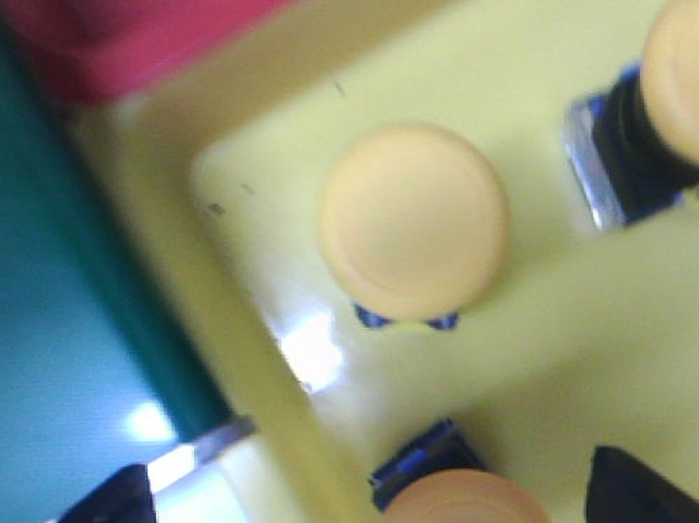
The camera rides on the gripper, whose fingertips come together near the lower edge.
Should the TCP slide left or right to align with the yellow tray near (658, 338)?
right
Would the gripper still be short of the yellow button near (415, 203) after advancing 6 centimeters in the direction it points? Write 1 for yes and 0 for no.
0
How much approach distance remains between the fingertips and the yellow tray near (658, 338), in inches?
3.7 inches
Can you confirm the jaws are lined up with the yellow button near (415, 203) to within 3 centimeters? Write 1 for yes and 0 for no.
0
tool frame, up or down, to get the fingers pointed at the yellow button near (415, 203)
up
